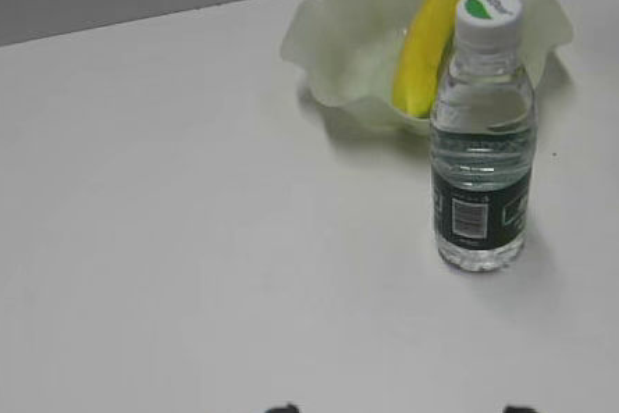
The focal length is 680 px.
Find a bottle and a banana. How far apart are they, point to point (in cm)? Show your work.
Bottle: at (483, 110), depth ≈ 34.5 cm
Banana: at (430, 29), depth ≈ 53.4 cm
Difference across the image ≈ 10.7 cm
Depth difference = 53.4 − 34.5 = 18.9 cm
Total distance = √(difference across the image² + depth difference²) = √(10.7² + 18.9²) = 21.7 cm
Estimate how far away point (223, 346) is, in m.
0.42
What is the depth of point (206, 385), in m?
0.41
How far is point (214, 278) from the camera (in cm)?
45.6
